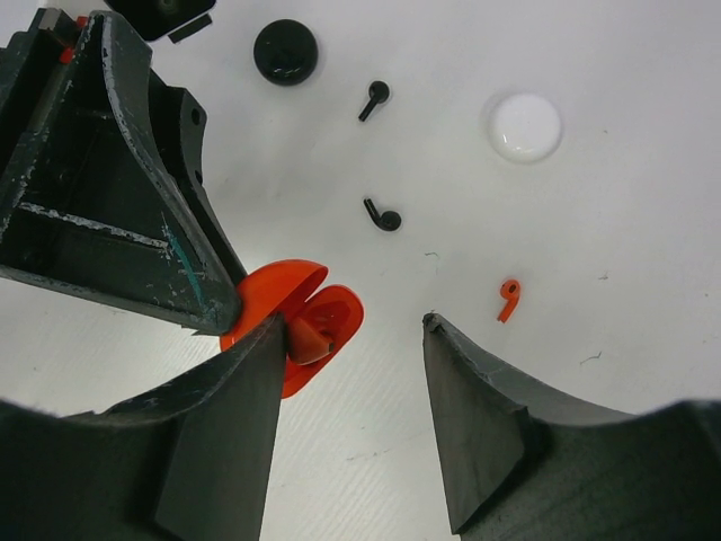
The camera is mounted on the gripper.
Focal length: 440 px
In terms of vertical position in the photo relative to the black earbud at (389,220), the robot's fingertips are further down.
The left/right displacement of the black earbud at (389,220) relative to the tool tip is 2.3 cm right.
